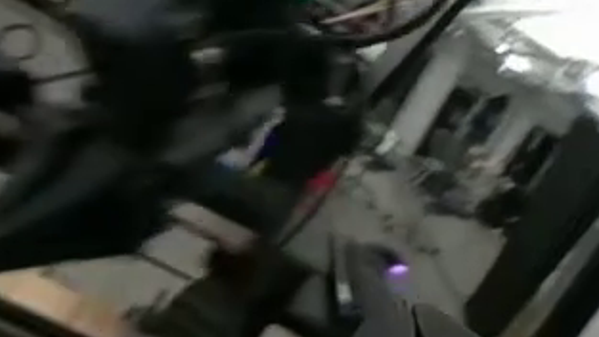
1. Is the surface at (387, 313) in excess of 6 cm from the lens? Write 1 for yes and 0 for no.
1
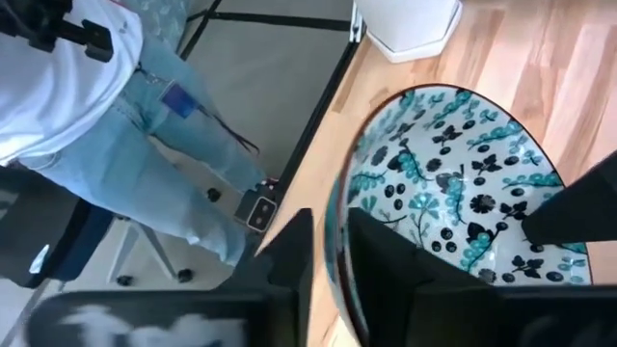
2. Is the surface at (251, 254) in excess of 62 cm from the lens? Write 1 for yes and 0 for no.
0
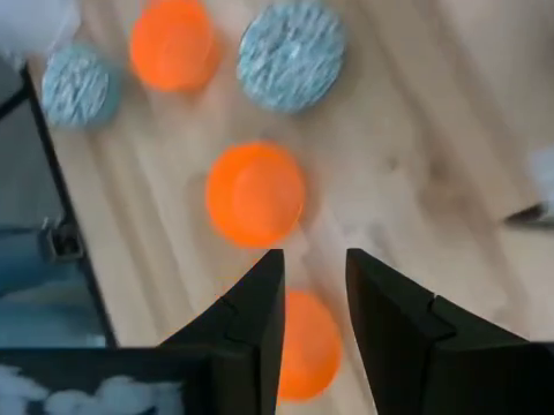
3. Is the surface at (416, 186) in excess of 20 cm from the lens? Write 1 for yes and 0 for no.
1
